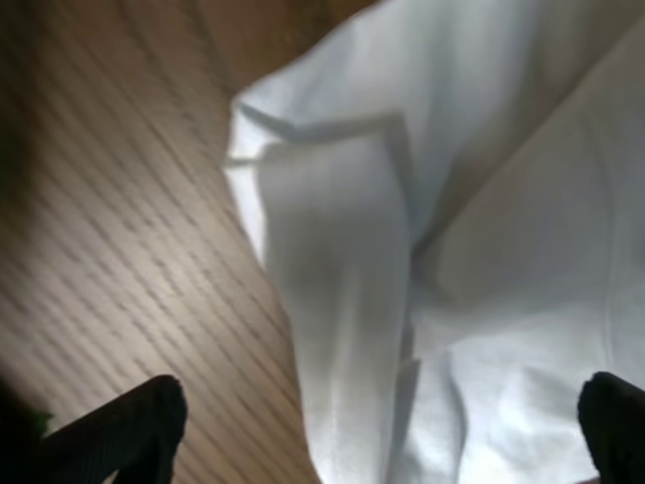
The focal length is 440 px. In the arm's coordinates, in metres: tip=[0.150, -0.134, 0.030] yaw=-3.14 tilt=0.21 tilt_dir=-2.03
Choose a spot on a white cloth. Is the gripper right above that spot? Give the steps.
White cloth: at (519, 163)
Going straight down, the gripper lands at: (368, 312)
Error right in the picture ≈ 0.044 m
Error up in the picture ≈ 0.046 m
Picture right, in the arm's axes = (cos(yaw), sin(yaw)) = (cos(-3.14), sin(-3.14)) = (-1.000, -0.002)
Picture up, in the arm's axes = (-sin(yaw), cos(yaw)) = (0.002, -1.000)
Move = error right × picture right + error up × picture up = 0.044 × (-1.000, -0.002) + 0.046 × (0.002, -1.000) = (-0.044, -0.046) m
New position = tip + move = (0.150, -0.134) + (-0.044, -0.046) = (0.106, -0.180) m
Length of the move = √((-0.044)² + (-0.046)²) = 0.064 m
Lined up (within 0.02 m)? 0.064 ≥ 0.02, so no
